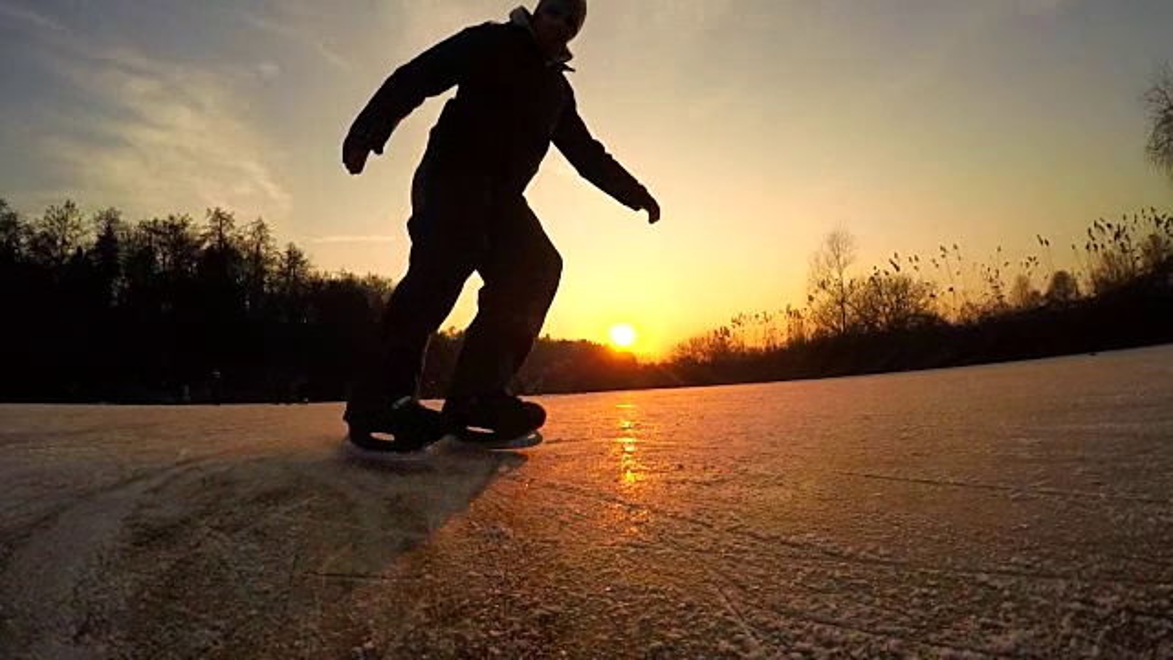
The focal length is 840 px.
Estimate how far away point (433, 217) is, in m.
2.383
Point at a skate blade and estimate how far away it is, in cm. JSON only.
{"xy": [493, 440], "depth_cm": 242.7}
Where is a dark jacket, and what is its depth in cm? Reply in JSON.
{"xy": [493, 110], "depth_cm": 258.7}
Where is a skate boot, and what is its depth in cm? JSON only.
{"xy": [495, 420], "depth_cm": 247.7}
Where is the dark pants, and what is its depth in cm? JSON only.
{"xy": [440, 275], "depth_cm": 234.4}
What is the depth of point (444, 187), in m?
2.434
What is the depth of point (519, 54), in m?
2.616
